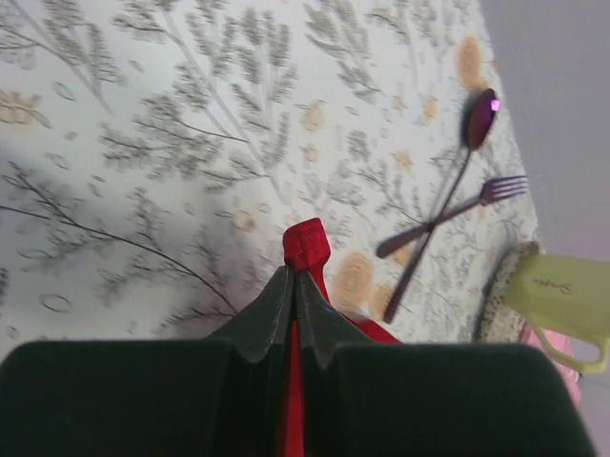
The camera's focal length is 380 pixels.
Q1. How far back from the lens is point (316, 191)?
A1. about 20.9 cm

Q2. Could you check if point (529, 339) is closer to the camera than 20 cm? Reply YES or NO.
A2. NO

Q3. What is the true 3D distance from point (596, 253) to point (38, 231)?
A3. about 58.7 cm

